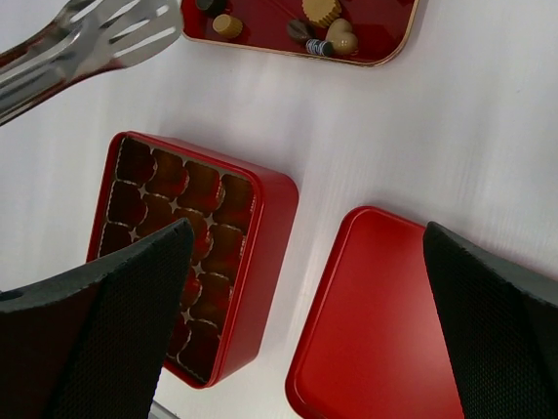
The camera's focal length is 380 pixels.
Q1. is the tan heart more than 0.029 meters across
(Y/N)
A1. N

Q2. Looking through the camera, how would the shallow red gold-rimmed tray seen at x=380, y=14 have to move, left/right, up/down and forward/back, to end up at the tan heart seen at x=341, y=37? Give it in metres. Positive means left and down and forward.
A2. (0.031, 0.018, 0.003)

